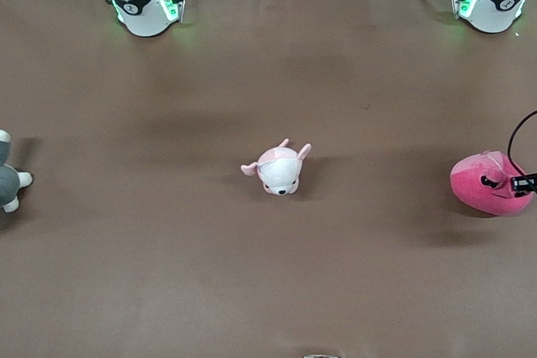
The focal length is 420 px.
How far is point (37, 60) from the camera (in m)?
1.27
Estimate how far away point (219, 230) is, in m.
1.08
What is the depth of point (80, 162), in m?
1.15
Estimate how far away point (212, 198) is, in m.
1.11
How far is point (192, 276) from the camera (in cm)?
104.2
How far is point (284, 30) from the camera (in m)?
1.29
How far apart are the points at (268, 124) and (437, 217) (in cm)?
51.9
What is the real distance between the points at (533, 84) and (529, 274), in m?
0.54
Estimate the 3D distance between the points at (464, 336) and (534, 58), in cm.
81.7
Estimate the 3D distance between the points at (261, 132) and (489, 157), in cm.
59.5
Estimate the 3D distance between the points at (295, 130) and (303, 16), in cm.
38.2
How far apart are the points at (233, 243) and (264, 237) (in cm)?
7.9
